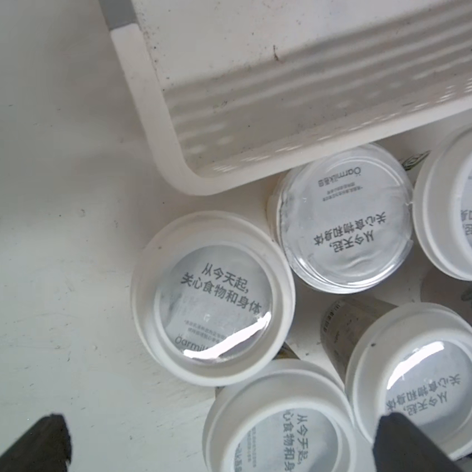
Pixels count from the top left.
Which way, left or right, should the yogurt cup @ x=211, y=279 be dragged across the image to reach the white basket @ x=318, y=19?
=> right
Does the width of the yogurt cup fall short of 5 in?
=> yes
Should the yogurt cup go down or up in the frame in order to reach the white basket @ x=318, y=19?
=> up
